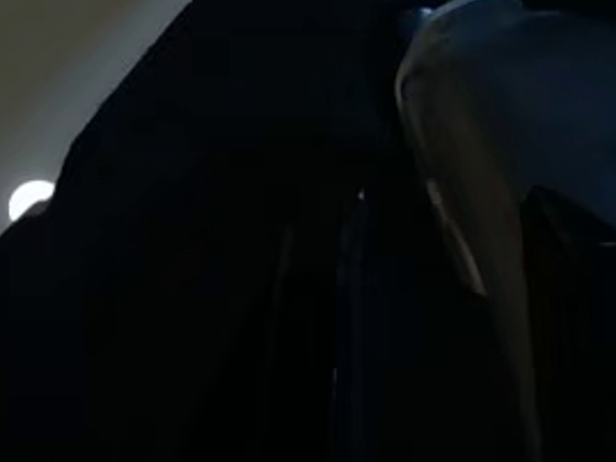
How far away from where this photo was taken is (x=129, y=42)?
55.9 cm

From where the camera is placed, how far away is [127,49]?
0.560m

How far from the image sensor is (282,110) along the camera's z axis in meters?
0.565

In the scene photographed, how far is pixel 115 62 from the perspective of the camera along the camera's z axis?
1.847 ft

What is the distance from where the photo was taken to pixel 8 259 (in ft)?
1.996

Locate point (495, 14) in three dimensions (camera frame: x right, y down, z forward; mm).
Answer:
(56, -63, 266)

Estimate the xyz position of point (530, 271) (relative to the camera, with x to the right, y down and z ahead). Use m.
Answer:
(0.026, 0.005, 0.107)

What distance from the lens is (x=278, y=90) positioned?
56.1cm

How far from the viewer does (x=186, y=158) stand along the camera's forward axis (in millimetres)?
575

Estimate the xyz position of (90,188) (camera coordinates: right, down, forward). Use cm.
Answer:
(-13.2, -2.7, 58.6)

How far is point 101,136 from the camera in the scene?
0.576 metres

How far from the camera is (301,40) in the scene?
55.3cm
